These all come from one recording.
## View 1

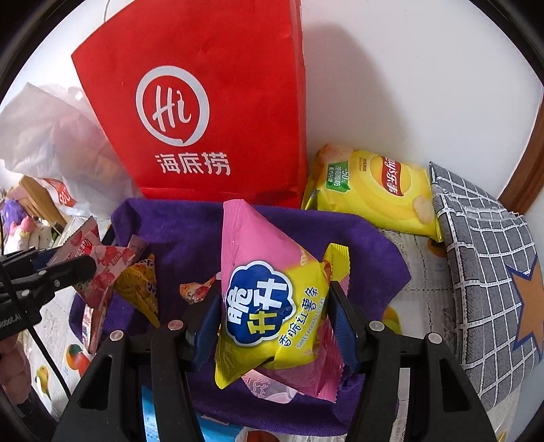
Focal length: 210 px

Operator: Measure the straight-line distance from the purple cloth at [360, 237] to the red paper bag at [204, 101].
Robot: I get 18.8 centimetres.
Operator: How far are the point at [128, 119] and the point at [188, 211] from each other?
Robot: Straight line: 13.5 centimetres.
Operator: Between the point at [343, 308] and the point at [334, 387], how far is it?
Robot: I get 6.6 centimetres.
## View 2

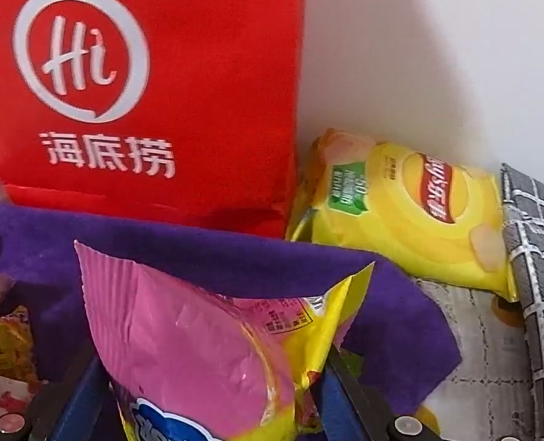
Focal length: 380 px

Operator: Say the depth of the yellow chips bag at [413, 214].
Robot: Roughly 25.8 centimetres from the viewpoint.
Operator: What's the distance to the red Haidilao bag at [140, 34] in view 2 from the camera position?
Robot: I'd estimate 15.5 centimetres.
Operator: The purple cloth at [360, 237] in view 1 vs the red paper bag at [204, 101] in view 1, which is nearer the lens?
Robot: The red paper bag sits closer.
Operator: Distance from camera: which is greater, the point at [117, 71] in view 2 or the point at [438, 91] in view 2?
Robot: The point at [438, 91] in view 2 is more distant.
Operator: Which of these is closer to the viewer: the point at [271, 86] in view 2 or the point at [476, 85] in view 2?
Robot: The point at [271, 86] in view 2 is the nearer one.
